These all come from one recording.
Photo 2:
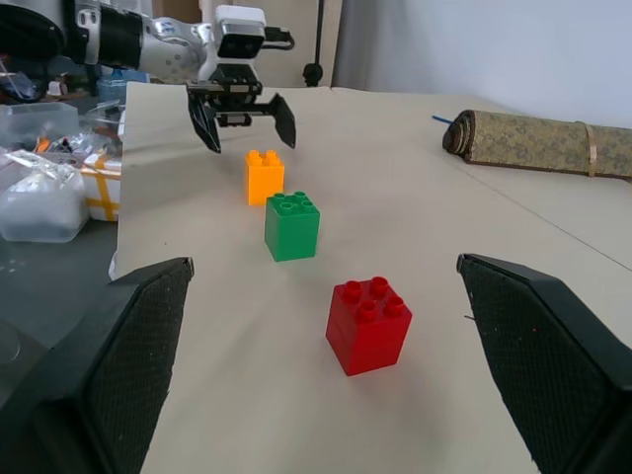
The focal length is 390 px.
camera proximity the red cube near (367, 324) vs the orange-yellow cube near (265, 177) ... The red cube
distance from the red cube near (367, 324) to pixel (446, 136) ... 44.3 cm
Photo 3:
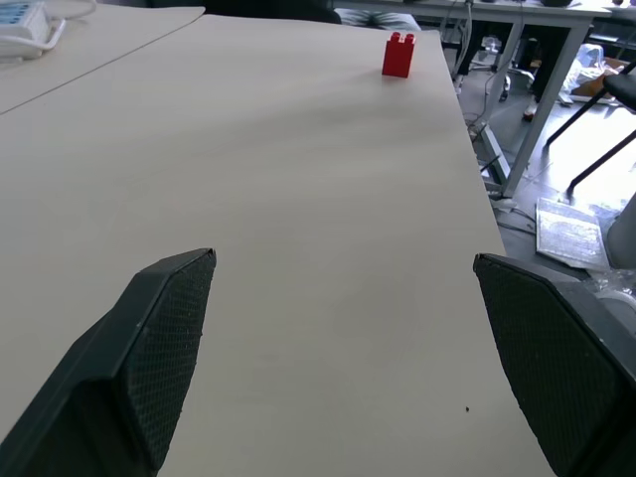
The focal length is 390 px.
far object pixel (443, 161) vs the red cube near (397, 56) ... The red cube near (397, 56)
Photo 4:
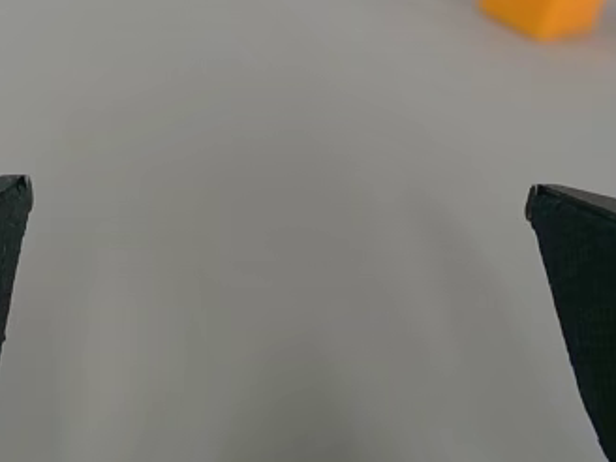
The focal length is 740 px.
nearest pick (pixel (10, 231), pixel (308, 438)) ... Pixel (10, 231)
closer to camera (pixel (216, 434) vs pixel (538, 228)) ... Pixel (538, 228)
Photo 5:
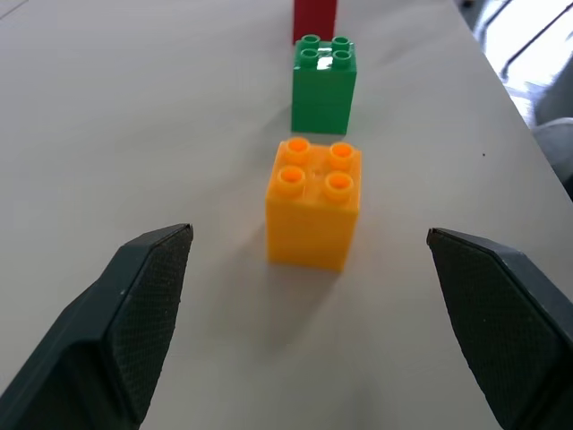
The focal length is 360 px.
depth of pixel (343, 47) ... 20.9 cm
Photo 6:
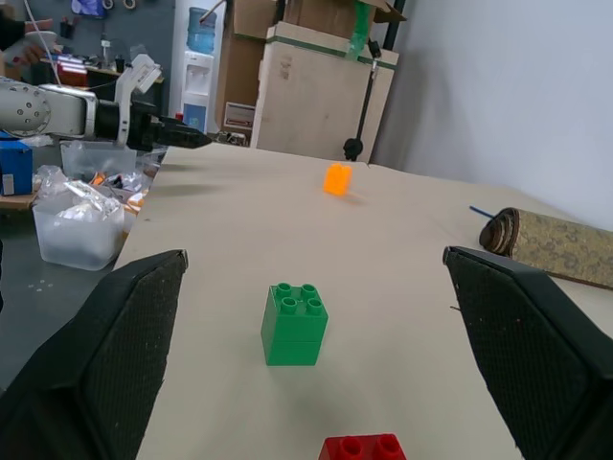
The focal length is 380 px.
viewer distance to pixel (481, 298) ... 8.6 cm
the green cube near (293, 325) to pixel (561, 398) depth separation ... 16.4 cm
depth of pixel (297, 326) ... 22.6 cm
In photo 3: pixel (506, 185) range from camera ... 143.7 cm
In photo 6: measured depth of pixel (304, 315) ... 22.5 cm
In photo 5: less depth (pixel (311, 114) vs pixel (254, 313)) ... Pixel (254, 313)
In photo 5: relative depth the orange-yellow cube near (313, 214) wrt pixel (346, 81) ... -6.6 cm
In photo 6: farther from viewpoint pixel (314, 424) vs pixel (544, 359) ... Pixel (314, 424)
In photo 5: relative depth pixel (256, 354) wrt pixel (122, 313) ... 7.5 cm
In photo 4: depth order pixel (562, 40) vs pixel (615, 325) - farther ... Pixel (562, 40)
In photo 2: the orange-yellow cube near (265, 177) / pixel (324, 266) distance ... 10.7 cm
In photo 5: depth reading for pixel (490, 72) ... 27.7 cm
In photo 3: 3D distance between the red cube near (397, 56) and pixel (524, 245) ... 101.7 cm
